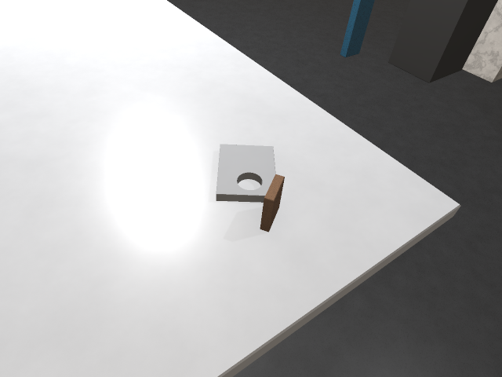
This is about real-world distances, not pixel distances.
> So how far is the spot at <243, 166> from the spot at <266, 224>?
0.119 metres
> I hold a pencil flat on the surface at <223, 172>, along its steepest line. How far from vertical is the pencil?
90 deg
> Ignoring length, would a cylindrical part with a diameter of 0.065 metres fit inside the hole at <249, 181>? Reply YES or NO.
NO
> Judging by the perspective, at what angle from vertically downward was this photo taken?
45 deg
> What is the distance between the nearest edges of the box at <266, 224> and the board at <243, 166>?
0.005 metres
